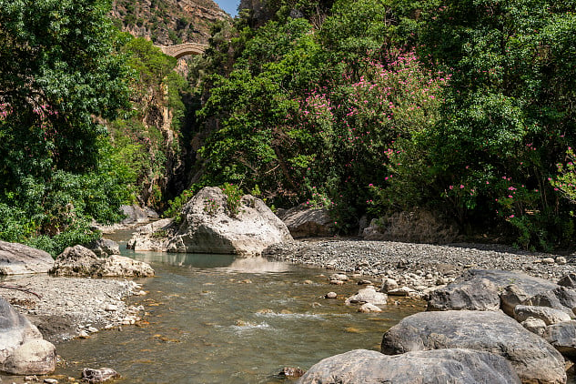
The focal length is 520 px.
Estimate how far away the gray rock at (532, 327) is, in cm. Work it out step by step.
Edge pixels: (521, 321), (544, 334)
Physical size ≈ 33.7 cm
Size in the image = √((544 − 521)² + (334 − 321)²) = 26 px
Distance from the camera = focal length × physical size / size in the image = 520 × 33.7 / 26 = 674.0 cm
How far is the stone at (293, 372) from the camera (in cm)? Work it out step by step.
Edge pixels: (280, 369), (304, 373)
Physical size ≈ 28.4 cm
Size in the image = √((304 − 280)² + (373 − 369)²) = 24 px
Distance from the camera = focal length × physical size / size in the image = 520 × 28.4 / 24 = 615.3 cm
